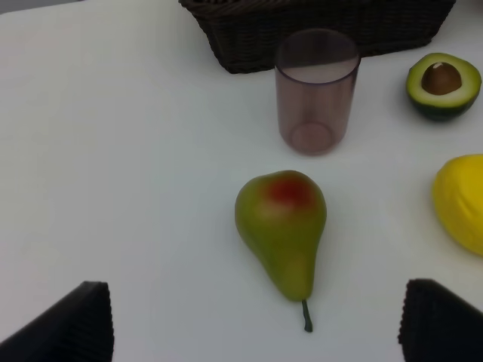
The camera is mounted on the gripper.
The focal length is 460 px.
Would pushing the lemon toward the cup send it rightward in this image?
[a] yes
[b] no
b
Name the side of the pear where the lemon isn't, right or left.
[a] left
[b] right
a
After an up-down flip of the picture, where would the pear sit relative to the avocado: right or left?
[a] left
[b] right
a
Within the frame, could more equal-width items be lined up side by side to the right of the cup than to its left?
[a] yes
[b] no
b
